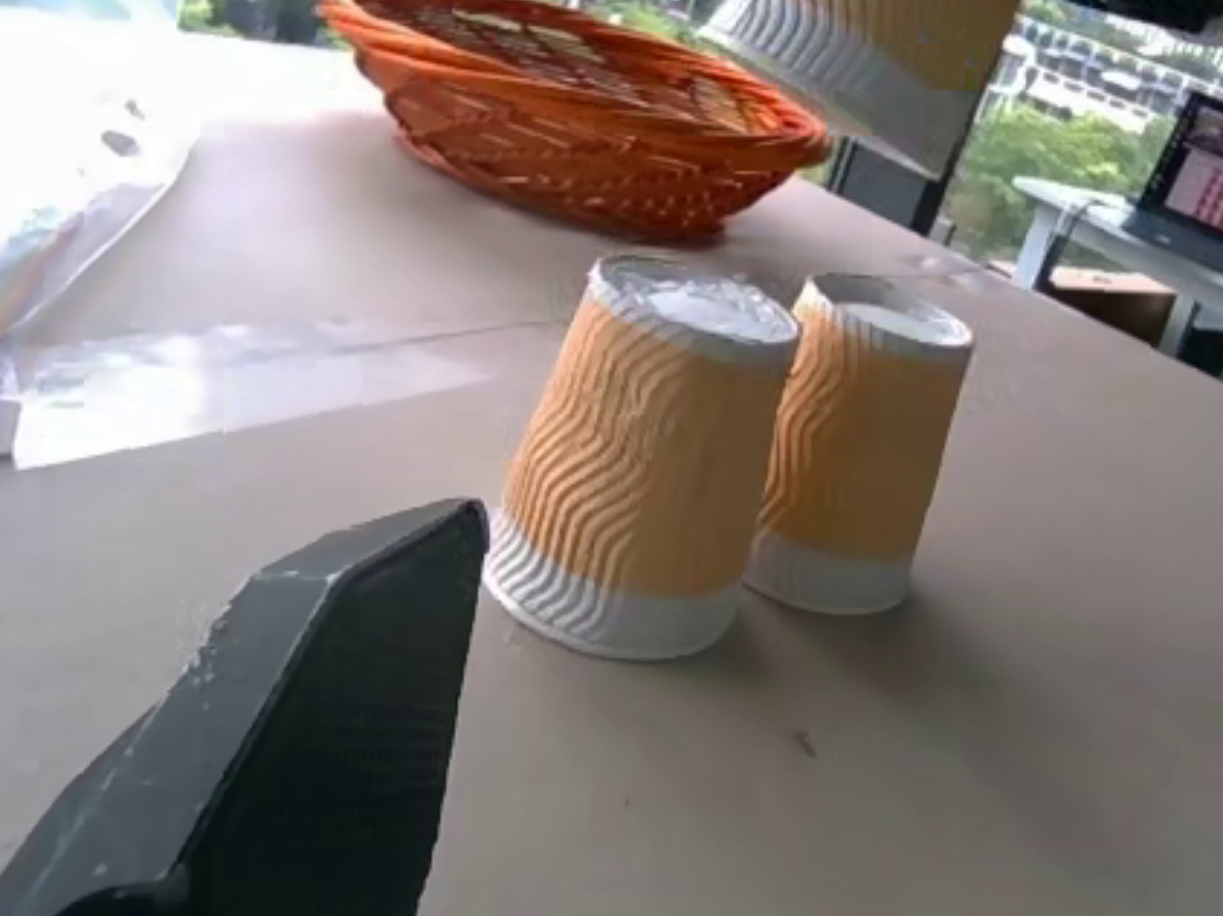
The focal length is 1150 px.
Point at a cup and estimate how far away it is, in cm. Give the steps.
Pixel: (627, 517)
Edges: (592, 654), (689, 269)
Apparent size = sqrt((689 - 592)**2 + (654 - 269)**2) = 397 px
Physical size ~ 10.3 cm
Distance = focal length * physical size / apparent size = 1150 * 10.3 / 397 = 29.8 cm
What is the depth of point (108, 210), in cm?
36.7
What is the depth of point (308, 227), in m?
0.462
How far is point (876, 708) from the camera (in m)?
0.301
